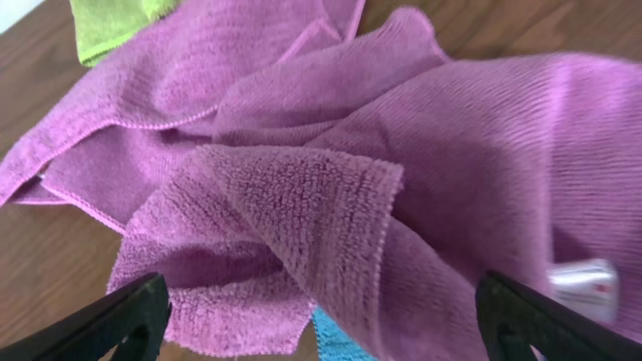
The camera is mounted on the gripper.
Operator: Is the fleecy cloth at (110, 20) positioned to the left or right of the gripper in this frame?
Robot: left
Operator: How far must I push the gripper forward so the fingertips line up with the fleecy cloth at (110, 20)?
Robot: 0.201 m
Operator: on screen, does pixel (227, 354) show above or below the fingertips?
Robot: below
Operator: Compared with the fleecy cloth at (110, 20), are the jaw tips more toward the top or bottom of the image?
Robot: bottom
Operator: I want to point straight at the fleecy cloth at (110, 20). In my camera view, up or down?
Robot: up
